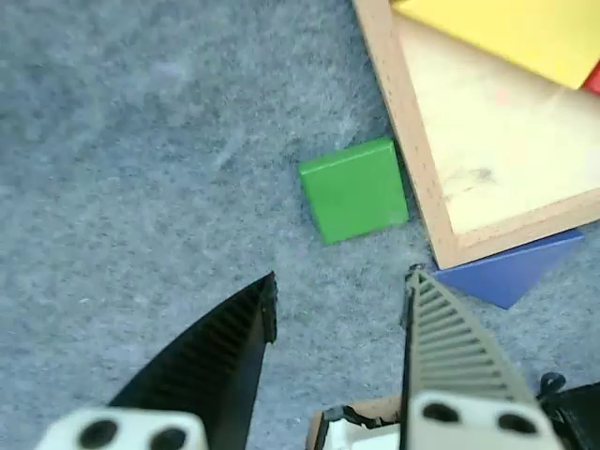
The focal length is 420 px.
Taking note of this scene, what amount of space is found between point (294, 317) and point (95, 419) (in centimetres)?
13.3

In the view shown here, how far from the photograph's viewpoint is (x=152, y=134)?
14.9cm

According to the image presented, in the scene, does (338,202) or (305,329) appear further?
(305,329)

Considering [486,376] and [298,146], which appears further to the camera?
[298,146]

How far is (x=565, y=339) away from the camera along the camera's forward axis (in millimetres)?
221

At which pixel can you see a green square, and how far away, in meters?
(355, 190), 0.156 meters

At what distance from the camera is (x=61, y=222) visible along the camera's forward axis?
16.7cm

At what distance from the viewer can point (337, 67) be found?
14.0cm

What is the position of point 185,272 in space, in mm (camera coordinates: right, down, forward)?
(-50, 20, 183)

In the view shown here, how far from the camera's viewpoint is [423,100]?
0.145 meters

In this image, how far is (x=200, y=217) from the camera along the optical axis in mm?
168

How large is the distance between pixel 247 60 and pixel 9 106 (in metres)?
0.082

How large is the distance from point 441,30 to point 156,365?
12.2 centimetres

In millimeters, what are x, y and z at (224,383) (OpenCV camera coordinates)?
(-16, 33, 87)

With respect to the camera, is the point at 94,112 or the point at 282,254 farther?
the point at 282,254

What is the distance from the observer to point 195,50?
5.34 inches

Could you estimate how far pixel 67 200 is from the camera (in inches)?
6.36

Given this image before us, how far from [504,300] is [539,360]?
68 millimetres
